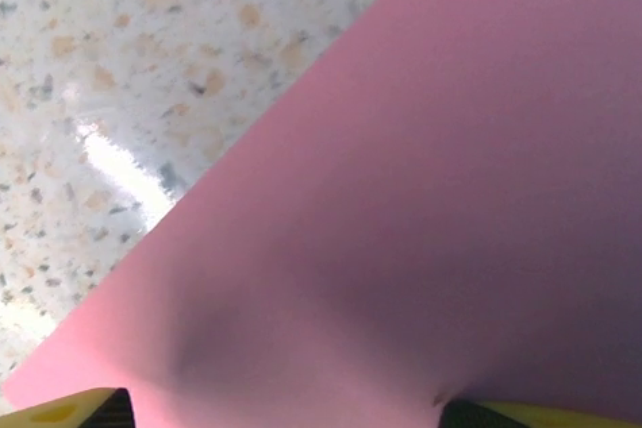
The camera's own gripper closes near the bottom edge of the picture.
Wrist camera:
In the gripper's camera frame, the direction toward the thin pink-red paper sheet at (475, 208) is up.
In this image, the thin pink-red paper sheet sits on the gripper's right.
